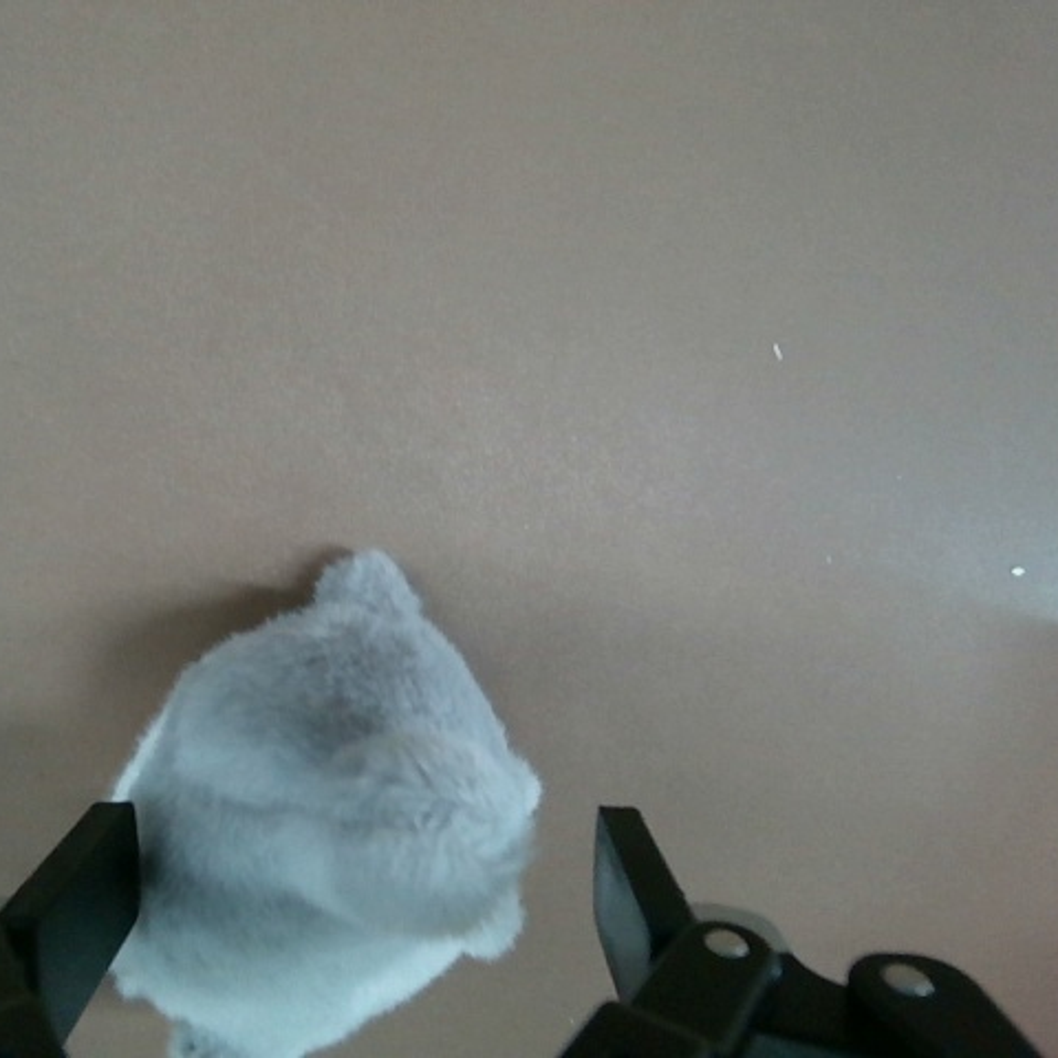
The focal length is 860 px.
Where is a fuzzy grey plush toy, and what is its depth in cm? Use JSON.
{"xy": [331, 792], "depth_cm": 13.8}
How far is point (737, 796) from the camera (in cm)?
26.0
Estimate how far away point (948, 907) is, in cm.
30.0
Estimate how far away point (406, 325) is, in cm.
20.7
